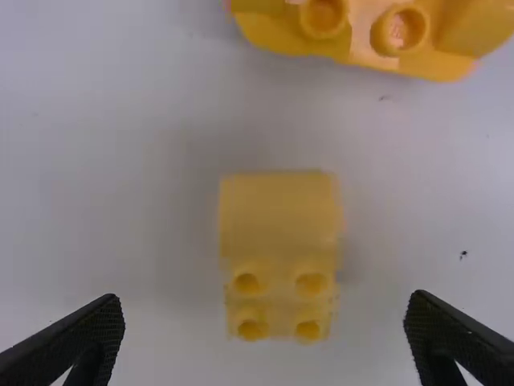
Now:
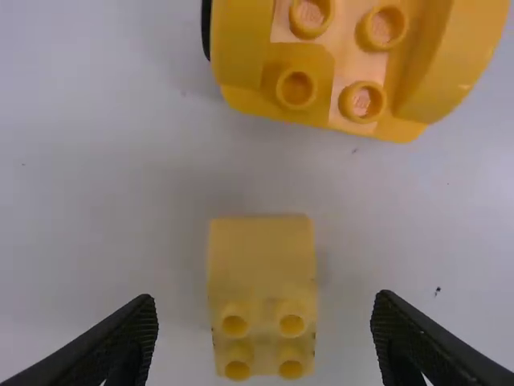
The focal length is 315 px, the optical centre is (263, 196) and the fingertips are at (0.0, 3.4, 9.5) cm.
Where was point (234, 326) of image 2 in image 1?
[248, 285]
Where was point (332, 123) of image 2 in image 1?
[363, 58]
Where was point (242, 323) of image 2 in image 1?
[256, 282]
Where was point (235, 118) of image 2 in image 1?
[251, 60]
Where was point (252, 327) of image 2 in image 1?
[267, 286]
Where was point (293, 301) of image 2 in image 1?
[311, 262]
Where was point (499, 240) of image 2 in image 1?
out of view
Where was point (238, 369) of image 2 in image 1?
[252, 329]
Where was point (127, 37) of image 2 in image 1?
out of view
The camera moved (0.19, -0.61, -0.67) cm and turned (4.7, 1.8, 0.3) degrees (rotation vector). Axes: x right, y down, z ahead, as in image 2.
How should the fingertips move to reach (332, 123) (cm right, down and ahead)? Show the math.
Match in image 1: (363, 58)
Lens distortion: small
With the camera's turn undone = (363, 58) rotated by (-4.7, -1.8, -0.3) degrees = (349, 88)
Shift in y = 88 - 123 = -35 px
Pixels from centre = 88 - 196 = -108 px
Depth = (focal length · move down - pixels from centre · move ahead) / shift = (315 · (-0.61) - (-108) · (-0.67)) / (-35) = (-192.15 - 72.36) / (-35) = -264.51 / (-35) = 7.6 cm
Right of the camera = (x - centre x) · depth / focal length = (332 - 263) · 7.6 / 315 = 1.7 cm
Down from the camera = (y - centre y) · depth / focal length = (123 - 196) · 7.6 / 315 = -1.8 cm
Offset = (right, down, depth) - fingertips = (1.7, -1.8, 7.6) - (0.0, 3.4, 9.5) = (1.7, -5.2, -1.9) cm
Is that point where the fingertips would close? no
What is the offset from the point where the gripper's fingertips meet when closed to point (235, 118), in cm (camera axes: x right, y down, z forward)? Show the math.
Match in image 1: (251, 60)
Lens distortion: small
With the camera's turn undone = (251, 60) rotated by (-4.7, -1.8, -0.3) degrees = (241, 90)
Shift in y = 90 - 118 = -28 px
Pixels from centre = 90 - 196 = -106 px
Depth = (focal length · move down - pixels from centre · move ahead) / shift = (315 · (-0.61) - (-106) · (-0.67)) / (-28) = (-192.15 - 71.02) / (-28) = -263.17 / (-28) = 9.4 cm
Right of the camera = (x - centre x) · depth / focal length = (235 - 263) · 9.4 / 315 = -0.8 cm
Down from the camera = (y - centre y) · depth / focal length = (118 - 196) · 9.4 / 315 = -2.3 cm
Offset = (right, down, depth) - fingertips = (-0.8, -2.3, 9.4) - (0.0, 3.4, 9.5) = (-0.8, -5.7, -0.1) cm
Is that point where the fingertips would close? no
